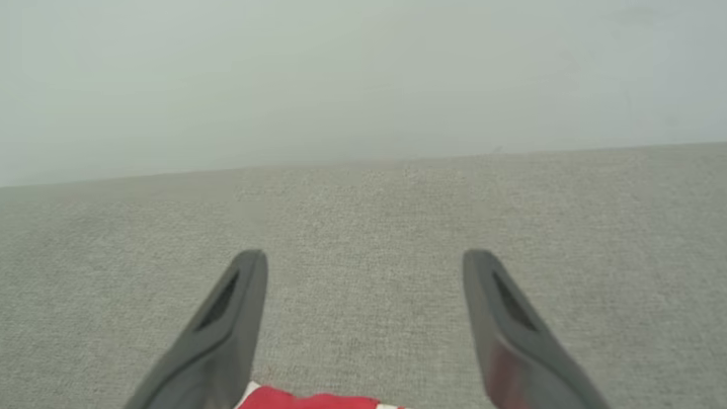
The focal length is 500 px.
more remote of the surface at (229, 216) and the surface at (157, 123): surface at (157, 123)
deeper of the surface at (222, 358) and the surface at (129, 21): surface at (129, 21)
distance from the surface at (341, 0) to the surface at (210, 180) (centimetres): 25
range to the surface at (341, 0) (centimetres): 57
